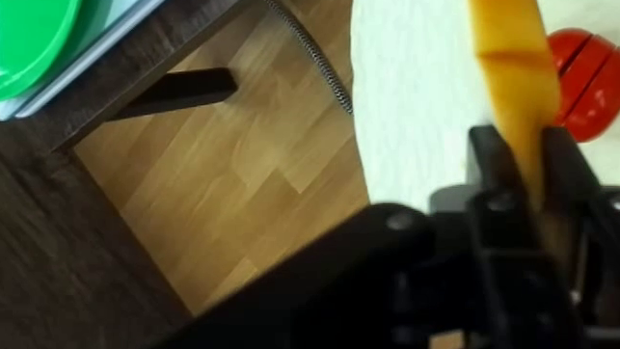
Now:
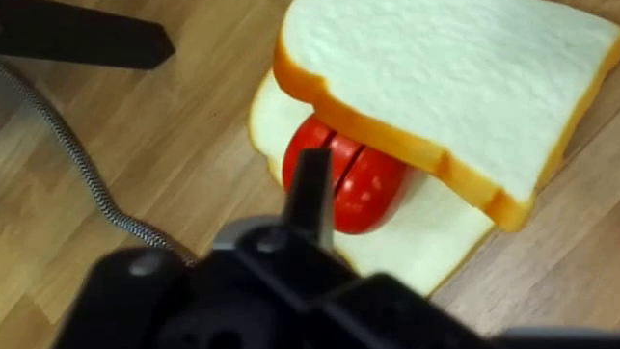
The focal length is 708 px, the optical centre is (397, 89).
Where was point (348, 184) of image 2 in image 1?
[582, 91]
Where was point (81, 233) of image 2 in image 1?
[321, 123]
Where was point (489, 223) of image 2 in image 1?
out of view
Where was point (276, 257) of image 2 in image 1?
on the gripper
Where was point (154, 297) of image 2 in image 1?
on the gripper
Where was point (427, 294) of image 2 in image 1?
out of view
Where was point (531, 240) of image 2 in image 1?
out of view
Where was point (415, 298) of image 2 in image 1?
on the gripper
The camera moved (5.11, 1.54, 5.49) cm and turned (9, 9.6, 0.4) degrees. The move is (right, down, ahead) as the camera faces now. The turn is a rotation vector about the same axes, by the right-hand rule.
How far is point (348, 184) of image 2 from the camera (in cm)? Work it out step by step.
Same point in image 1: (582, 91)
Lens distortion: small
Corrected for the turn = (582, 91) rotated by (-9, -9.6, -0.4) degrees = (461, 201)
Parallax in x = 461 - 348 = 113 px
Pixels from centre = 461 - 397 = 64 px
Depth = (focal length * move right - pixels from centre * move ahead) / parallax = (708 * 5.11 - 64 * 5.49) / 113 = (3617.88 - 351.36) / 113 = 3266.52 / 113 = 28.9 cm
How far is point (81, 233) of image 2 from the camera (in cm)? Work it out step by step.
Same point in image 1: (321, 123)
Lens distortion: small
Corrected for the turn = (321, 123) rotated by (-9, -9.6, -0.4) degrees = (195, 241)
Parallax in x = 195 - 81 = 114 px
Pixels from centre = 195 - 397 = -202 px
Depth = (focal length * move right - pixels from centre * move ahead) / parallax = (708 * 5.11 - (-202) * 5.49) / 114 = (3617.88 - (-1108.98)) / 114 = 4726.86 / 114 = 41.5 cm
